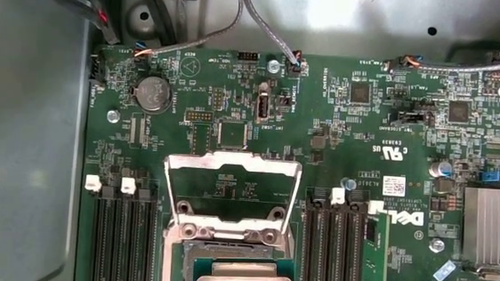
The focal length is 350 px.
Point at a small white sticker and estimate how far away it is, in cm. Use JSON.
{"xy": [393, 184], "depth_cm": 20.6}
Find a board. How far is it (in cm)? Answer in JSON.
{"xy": [372, 127], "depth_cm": 20.8}
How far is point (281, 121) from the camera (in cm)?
21.0
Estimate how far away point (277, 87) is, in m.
0.21
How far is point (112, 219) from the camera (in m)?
0.21
